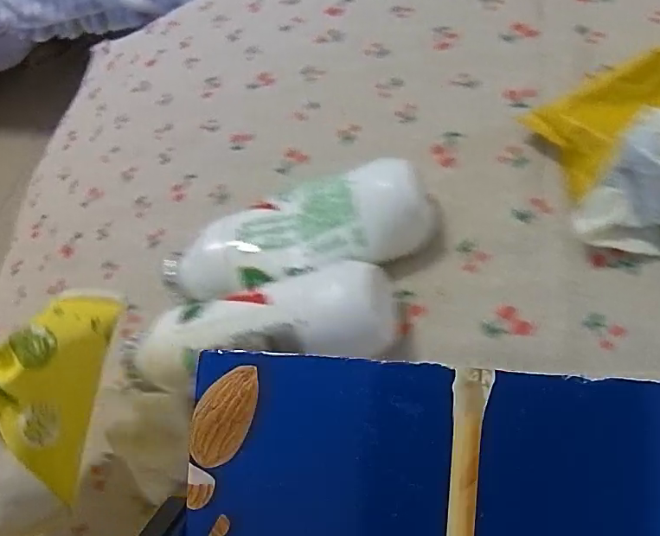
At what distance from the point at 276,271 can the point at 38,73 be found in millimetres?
1400

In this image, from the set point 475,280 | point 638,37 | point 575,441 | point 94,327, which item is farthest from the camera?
point 638,37

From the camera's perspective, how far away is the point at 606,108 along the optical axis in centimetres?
24.2

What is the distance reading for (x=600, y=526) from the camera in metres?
0.070

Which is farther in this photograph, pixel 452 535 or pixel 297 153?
pixel 297 153

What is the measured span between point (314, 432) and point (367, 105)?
0.852 ft

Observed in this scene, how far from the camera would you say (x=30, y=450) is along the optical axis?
206 millimetres

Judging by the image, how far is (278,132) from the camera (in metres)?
0.340

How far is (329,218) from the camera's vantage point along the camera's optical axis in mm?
256

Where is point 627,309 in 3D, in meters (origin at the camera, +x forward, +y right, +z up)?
(0.210, 0.104, -0.014)

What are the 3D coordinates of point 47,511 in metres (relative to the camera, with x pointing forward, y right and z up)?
(0.213, -0.109, -0.086)

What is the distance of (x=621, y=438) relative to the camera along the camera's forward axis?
72mm

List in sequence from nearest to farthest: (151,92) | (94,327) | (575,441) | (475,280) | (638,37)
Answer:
(575,441), (94,327), (475,280), (638,37), (151,92)

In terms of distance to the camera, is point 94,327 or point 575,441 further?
point 94,327

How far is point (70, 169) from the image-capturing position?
447mm

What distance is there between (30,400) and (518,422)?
0.602ft

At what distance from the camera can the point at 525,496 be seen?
0.241 ft

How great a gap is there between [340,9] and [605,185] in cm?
22.3

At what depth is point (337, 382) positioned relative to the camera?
8.4 centimetres

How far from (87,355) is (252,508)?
151 mm

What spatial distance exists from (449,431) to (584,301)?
0.159 meters

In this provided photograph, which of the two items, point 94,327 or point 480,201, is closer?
point 94,327

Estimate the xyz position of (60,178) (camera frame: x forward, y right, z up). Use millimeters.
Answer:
(449, -201, 68)
